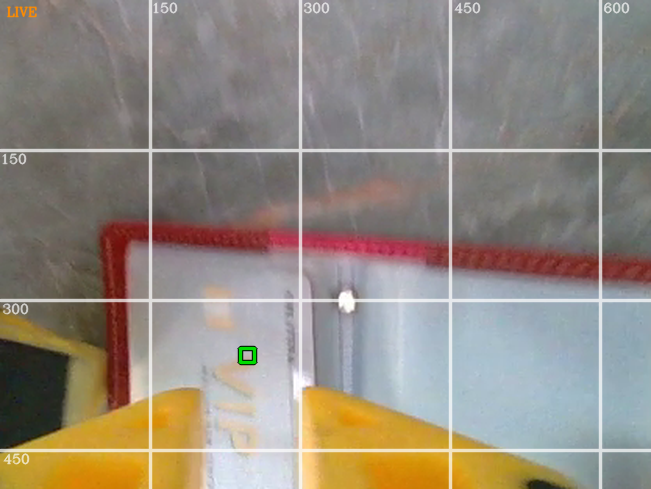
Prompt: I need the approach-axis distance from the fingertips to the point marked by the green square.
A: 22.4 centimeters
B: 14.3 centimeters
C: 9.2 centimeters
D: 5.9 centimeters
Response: D: 5.9 centimeters

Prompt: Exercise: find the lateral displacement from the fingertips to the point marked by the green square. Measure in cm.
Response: Left 0.1 centimeters.

